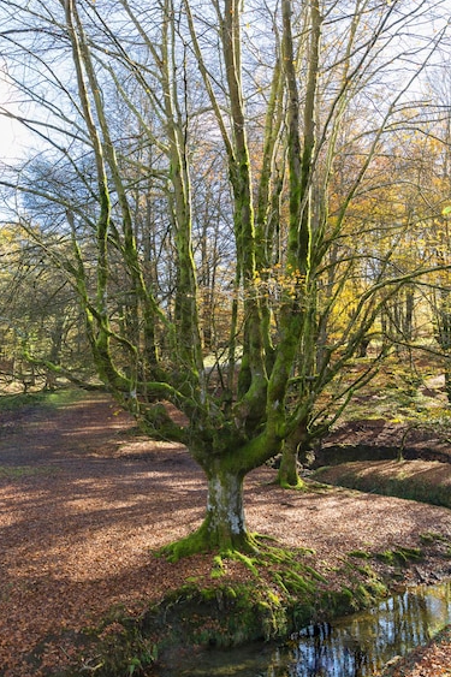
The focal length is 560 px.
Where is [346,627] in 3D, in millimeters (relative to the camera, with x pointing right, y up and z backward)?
(1706, -4054, -7773)

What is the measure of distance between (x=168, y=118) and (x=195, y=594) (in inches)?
247

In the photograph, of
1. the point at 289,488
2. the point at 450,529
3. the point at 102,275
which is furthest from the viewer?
the point at 289,488

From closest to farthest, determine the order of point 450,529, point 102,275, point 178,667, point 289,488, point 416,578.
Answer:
point 178,667, point 102,275, point 416,578, point 450,529, point 289,488

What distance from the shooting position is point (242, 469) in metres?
8.19

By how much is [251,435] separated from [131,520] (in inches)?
139

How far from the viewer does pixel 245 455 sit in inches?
318

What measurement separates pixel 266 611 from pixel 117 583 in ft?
6.76

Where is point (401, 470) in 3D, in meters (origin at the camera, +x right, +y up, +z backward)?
(5.00, -3.77, -15.80)

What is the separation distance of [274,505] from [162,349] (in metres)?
4.22

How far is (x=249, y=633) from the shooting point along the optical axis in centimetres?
728

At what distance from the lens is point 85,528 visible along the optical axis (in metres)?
9.67

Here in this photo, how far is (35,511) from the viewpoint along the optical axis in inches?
424

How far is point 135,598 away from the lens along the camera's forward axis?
721 centimetres

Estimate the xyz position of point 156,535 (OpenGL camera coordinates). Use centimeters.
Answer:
(-117, -336, -942)

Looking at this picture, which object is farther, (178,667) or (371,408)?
(371,408)

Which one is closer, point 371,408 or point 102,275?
point 102,275

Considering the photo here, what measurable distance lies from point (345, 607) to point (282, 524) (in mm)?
2533

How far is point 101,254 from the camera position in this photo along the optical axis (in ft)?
24.5

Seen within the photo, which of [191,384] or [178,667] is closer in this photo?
[178,667]

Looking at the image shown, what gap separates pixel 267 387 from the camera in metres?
7.84

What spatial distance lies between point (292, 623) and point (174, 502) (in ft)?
16.2

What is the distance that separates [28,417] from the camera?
2578 cm
